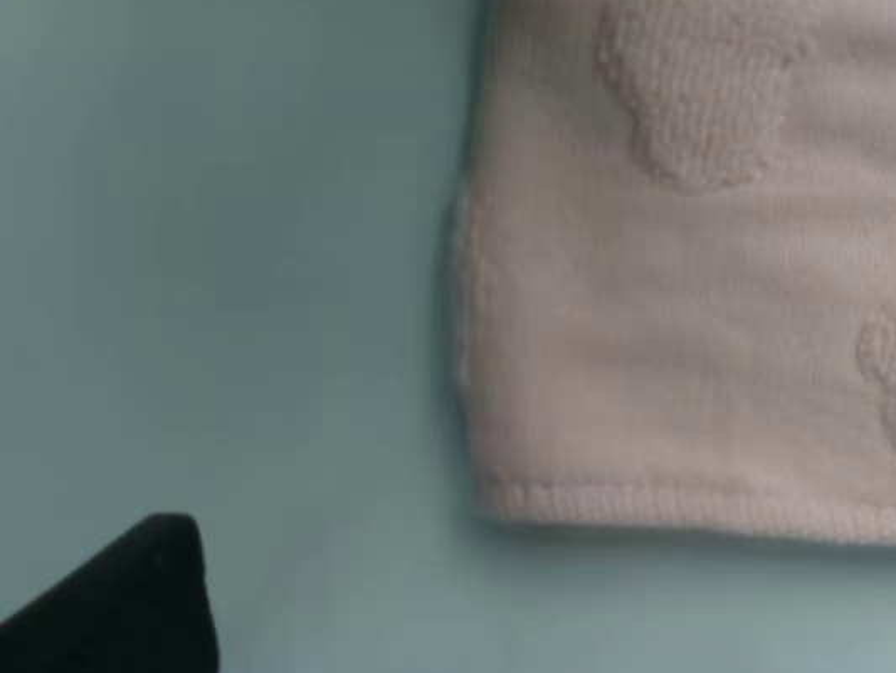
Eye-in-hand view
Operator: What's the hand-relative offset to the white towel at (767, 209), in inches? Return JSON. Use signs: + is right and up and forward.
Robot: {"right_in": 1.2, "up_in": 1.1, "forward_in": 1.7}
